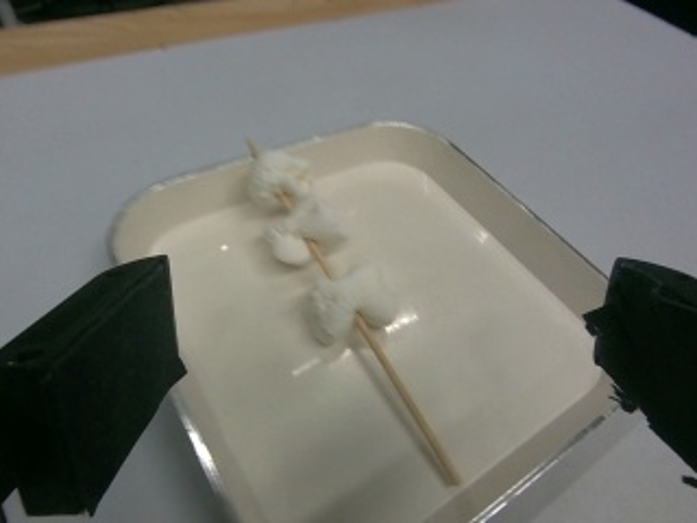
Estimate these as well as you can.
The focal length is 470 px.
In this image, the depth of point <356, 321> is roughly 165 mm.
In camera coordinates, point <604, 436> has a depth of 155 mm.
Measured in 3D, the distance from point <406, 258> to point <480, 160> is 86 mm.
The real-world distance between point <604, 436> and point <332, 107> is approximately 196 mm.
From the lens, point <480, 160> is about 243 mm away.
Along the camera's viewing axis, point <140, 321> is 80 mm out.
